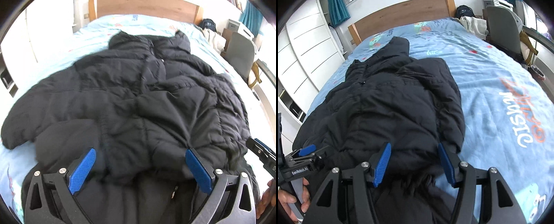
- closer to camera: pixel [160, 146] or pixel [114, 39]? Tell me briefly.
- In the depth comparison of pixel [160, 146] and pixel [114, 39], the closer one is pixel [160, 146].
- Depth of pixel [187, 124] from the viewer? Roughly is fine. Tell me briefly.
- Pixel [187, 124] lies at roughly 14 cm from the camera.
- So how far away from us is pixel [132, 81] in this picture? Roughly is fine. Tell me briefly.
- Pixel [132, 81] is at a depth of 21 cm.
- Which of the two, pixel [123, 50] or pixel [71, 136], is further from the camera? Tell me briefly.
- Of pixel [123, 50] and pixel [71, 136], the camera is farther from pixel [123, 50].
- Please give distance of pixel [114, 39] from pixel [62, 52]. Roughly is fine. Tell me briefly.
- The distance separating pixel [114, 39] and pixel [62, 52] is roughly 42 cm.
- In this picture, how far from the camera is pixel [62, 52]? Roughly is fine. Tell me briefly.
- The depth of pixel [62, 52] is 42 cm.
